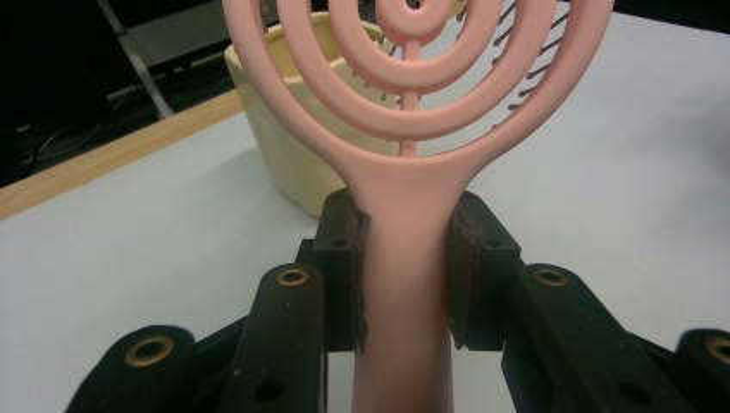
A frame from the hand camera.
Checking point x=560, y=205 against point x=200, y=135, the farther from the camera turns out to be point x=200, y=135.
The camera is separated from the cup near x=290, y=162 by 235 millimetres.
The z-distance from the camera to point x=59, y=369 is 213 millimetres.
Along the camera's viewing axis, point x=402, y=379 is 92 millimetres out.
